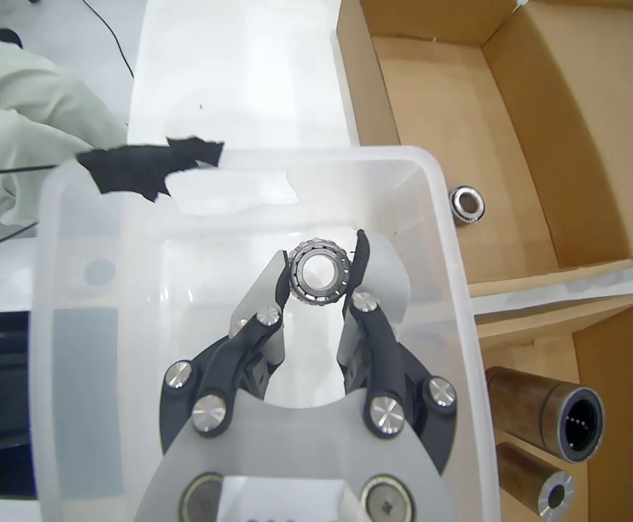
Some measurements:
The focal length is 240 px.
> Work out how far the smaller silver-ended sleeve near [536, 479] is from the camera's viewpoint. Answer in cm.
around 14 centimetres
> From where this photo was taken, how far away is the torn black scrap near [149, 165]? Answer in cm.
around 11 centimetres
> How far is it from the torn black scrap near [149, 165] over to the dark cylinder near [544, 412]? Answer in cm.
around 27 centimetres
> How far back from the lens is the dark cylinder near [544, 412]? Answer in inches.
around 5 inches
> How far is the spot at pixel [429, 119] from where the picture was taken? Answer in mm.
around 249 millimetres
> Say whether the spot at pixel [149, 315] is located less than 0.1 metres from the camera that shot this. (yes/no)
no
